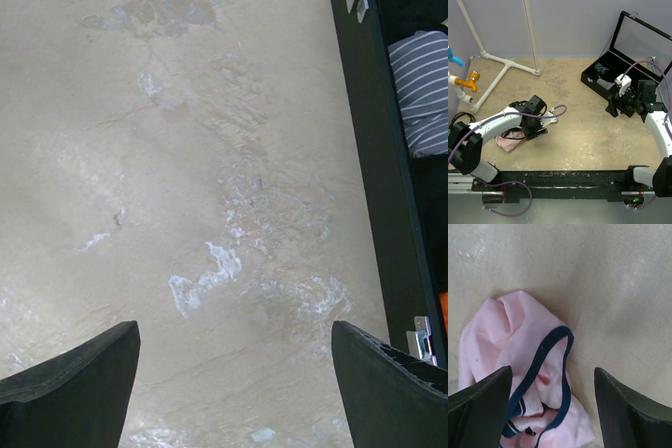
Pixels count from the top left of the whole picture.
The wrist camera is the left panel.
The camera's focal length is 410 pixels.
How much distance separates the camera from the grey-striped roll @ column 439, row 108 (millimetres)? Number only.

262

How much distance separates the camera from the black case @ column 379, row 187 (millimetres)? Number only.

273

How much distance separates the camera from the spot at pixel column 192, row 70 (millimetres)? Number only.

339

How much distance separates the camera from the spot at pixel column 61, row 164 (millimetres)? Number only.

331

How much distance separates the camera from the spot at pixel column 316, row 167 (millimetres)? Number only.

315

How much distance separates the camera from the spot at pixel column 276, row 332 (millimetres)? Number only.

293

